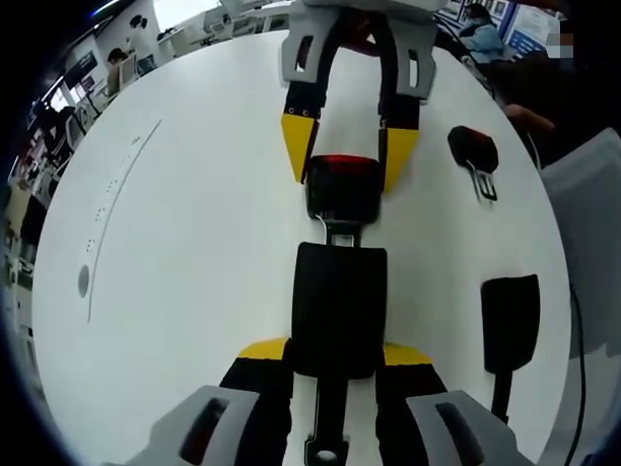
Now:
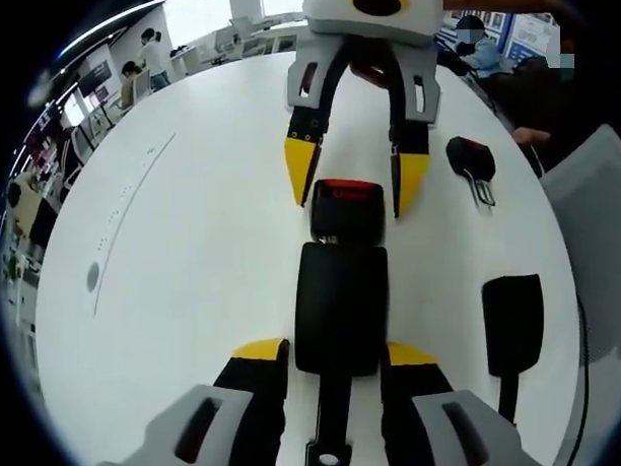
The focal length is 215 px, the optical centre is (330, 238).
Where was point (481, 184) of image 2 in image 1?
[483, 176]
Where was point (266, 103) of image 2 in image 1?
[257, 83]
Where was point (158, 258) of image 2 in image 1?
[149, 255]
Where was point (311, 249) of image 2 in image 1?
[307, 249]
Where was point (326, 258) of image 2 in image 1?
[324, 259]
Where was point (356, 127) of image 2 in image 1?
[354, 110]
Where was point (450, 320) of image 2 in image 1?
[447, 317]
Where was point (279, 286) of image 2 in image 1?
[274, 284]
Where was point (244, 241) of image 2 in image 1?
[236, 235]
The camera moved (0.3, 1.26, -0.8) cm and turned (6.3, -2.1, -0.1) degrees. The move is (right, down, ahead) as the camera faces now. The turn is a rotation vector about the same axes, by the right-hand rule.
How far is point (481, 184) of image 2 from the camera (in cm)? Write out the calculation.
Same point in image 1: (483, 176)
Lens distortion: too large to triangulate
Estimated depth ≈ 18.6 cm
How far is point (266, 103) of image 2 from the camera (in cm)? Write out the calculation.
Same point in image 1: (257, 83)
Lens distortion: too large to triangulate
Estimated depth ≈ 26.8 cm
